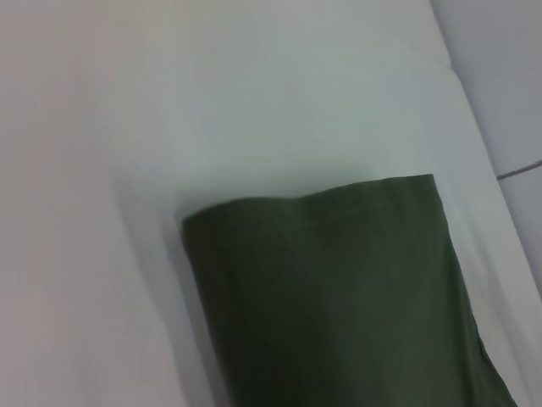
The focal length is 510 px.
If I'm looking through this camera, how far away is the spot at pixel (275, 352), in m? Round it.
0.21 m
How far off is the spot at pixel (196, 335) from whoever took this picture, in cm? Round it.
22 cm
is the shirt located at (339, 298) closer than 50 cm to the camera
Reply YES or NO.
YES
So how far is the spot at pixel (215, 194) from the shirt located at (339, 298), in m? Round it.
0.08 m
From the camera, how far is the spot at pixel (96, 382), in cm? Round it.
18 cm
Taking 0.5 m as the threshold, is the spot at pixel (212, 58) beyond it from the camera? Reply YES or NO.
NO
